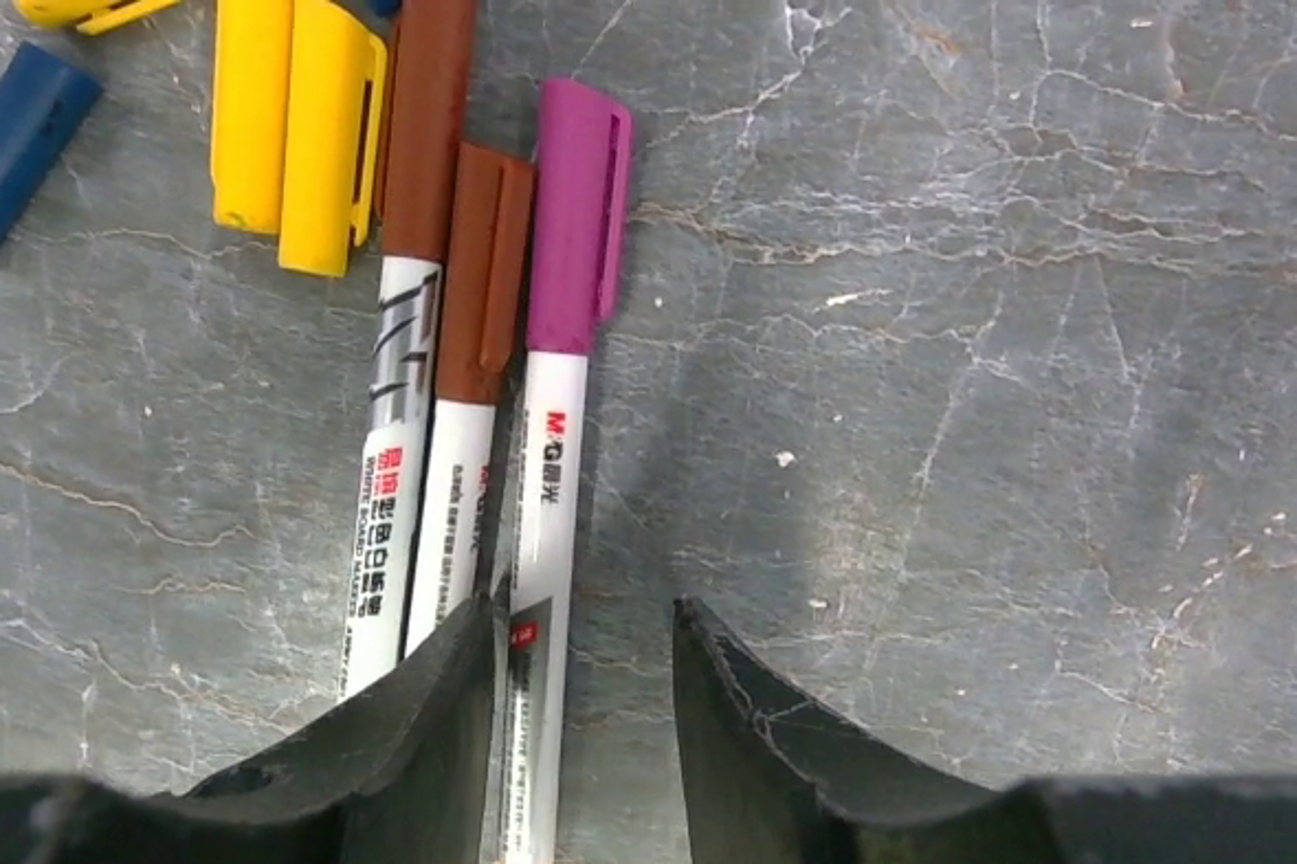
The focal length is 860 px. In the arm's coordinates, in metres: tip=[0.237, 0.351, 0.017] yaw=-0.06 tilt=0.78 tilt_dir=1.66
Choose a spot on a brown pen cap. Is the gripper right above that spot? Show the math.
Brown pen cap: pixel (493, 203)
Going straight down, the gripper lands at: (587, 620)
Error right in the picture ≈ -0.013 m
Error up in the picture ≈ 0.069 m
Picture right, in the arm's axes = (cos(yaw), sin(yaw)) = (cos(-0.06), sin(-0.06)) = (0.998, -0.060)
Picture up, in the arm's axes = (-sin(yaw), cos(yaw)) = (0.060, 0.998)
Move = error right * picture right + error up * picture up = -0.013 * (0.998, -0.060) + 0.069 * (0.060, 0.998) = (-0.009, 0.070) m
Target = tip + move = (0.237, 0.351) + (-0.009, 0.070) = (0.228, 0.421) m
Length of the move = sqrt((-0.009)^2 + 0.070^2) = 0.071 m
Lined up (within 0.02 m)? 0.071 >= 0.02, so no
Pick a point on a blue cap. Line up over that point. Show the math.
Blue cap: pixel (45, 97)
Going straight down, the gripper lands at: (587, 620)
Error right in the picture ≈ -0.090 m
Error up in the picture ≈ 0.089 m
Picture right, in the arm's axes = (cos(yaw), sin(yaw)) = (cos(-0.06), sin(-0.06)) = (0.998, -0.060)
Picture up, in the arm's axes = (-sin(yaw), cos(yaw)) = (0.060, 0.998)
Move = error right * picture right + error up * picture up = -0.090 * (0.998, -0.060) + 0.089 * (0.060, 0.998) = (-0.084, 0.094) m
Target = tip + move = (0.237, 0.351) + (-0.084, 0.094) = (0.153, 0.445) m
Length of the move = sqrt((-0.084)^2 + 0.094^2) = 0.126 m
Lined up to begin with (within 0.02 m)? 0.126 >= 0.02, so no
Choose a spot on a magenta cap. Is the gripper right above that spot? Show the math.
Magenta cap: pixel (585, 130)
Going straight down, the gripper lands at: (587, 620)
Error right in the picture ≈ 0.001 m
Error up in the picture ≈ 0.080 m
Picture right, in the arm's axes = (cos(yaw), sin(yaw)) = (cos(-0.06), sin(-0.06)) = (0.998, -0.060)
Picture up, in the arm's axes = (-sin(yaw), cos(yaw)) = (0.060, 0.998)
Move = error right * picture right + error up * picture up = 0.001 * (0.998, -0.060) + 0.080 * (0.060, 0.998) = (0.006, 0.080) m
Target = tip + move = (0.237, 0.351) + (0.006, 0.080) = (0.243, 0.431) m
Length of the move = sqrt(0.006^2 + 0.080^2) = 0.080 m
Lined up (within 0.02 m)? 0.080 >= 0.02, so no
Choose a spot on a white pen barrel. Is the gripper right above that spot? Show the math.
White pen barrel: pixel (458, 460)
Going straight down, the gripper lands at: (587, 620)
Error right in the picture ≈ -0.021 m
Error up in the picture ≈ 0.029 m
Picture right, in the arm's axes = (cos(yaw), sin(yaw)) = (cos(-0.06), sin(-0.06)) = (0.998, -0.060)
Picture up, in the arm's axes = (-sin(yaw), cos(yaw)) = (0.060, 0.998)
Move = error right * picture right + error up * picture up = -0.021 * (0.998, -0.060) + 0.029 * (0.060, 0.998) = (-0.019, 0.030) m
Target = tip + move = (0.237, 0.351) + (-0.019, 0.030) = (0.218, 0.381) m
Length of the move = sqrt((-0.019)^2 + 0.030^2) = 0.036 m
Lined up (within 0.02 m)? 0.036 >= 0.02, so no
